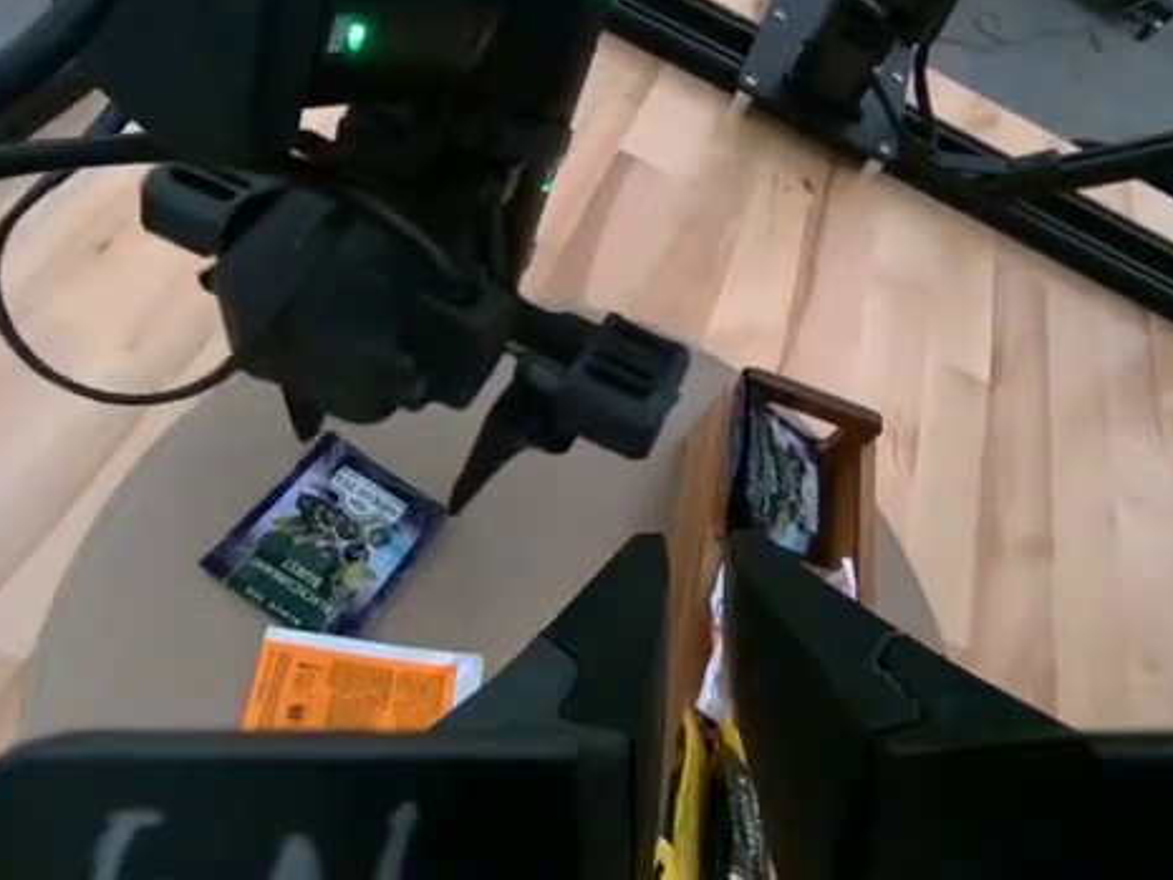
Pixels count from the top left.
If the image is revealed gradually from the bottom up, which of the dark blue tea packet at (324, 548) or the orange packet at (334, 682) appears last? the dark blue tea packet
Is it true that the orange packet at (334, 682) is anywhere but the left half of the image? no
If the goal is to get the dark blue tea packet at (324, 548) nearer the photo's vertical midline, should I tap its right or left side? left
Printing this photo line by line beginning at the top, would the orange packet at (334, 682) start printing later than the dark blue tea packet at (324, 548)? yes
